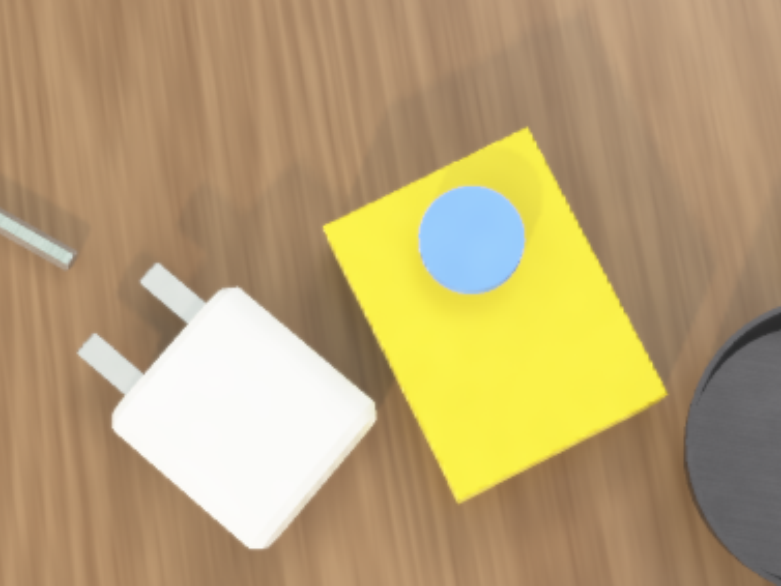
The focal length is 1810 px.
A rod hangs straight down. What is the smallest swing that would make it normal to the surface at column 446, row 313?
around 0 degrees
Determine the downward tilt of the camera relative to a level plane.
around 81 degrees
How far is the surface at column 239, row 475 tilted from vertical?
around 90 degrees
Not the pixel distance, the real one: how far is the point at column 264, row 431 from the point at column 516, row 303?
around 0.07 meters
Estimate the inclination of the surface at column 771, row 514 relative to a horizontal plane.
around 0 degrees
